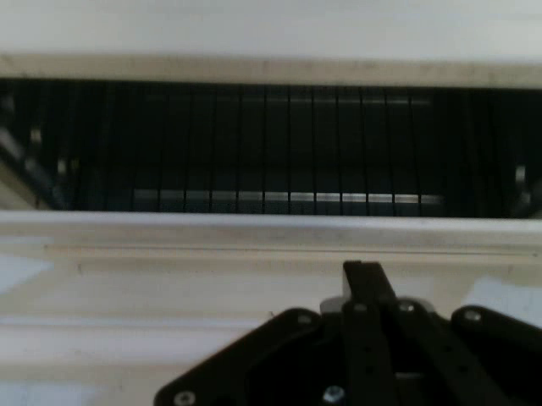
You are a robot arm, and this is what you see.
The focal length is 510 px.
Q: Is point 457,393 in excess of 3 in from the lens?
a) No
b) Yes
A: b
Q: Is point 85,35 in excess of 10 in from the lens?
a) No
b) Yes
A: a
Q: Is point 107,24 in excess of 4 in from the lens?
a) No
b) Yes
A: b
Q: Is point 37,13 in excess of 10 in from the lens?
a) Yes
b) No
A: b
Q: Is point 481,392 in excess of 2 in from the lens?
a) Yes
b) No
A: a
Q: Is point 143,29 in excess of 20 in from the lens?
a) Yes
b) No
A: b
